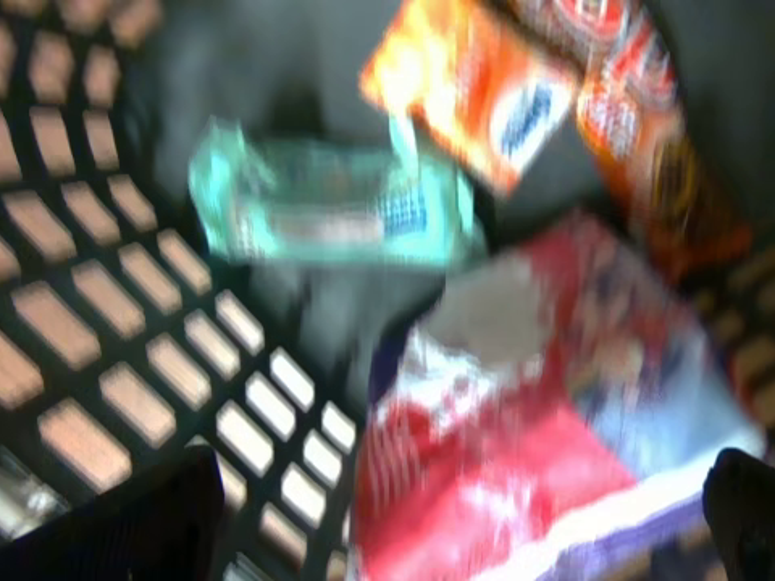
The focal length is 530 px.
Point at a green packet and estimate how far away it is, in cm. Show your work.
Position in the image: (305, 200)
Opposite edges: (191, 192), (472, 192)
Size in pixels = 472 - 191 = 281 px
Physical size ≈ 11.5 cm
Distance from the camera = focal length · physical size / size in pixels = 530 · 11.5 / 281 = 21.7 cm
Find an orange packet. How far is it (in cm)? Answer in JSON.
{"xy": [452, 73], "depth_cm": 21.0}
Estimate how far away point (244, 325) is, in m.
0.23
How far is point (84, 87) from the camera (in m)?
0.20
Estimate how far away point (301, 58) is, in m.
0.22
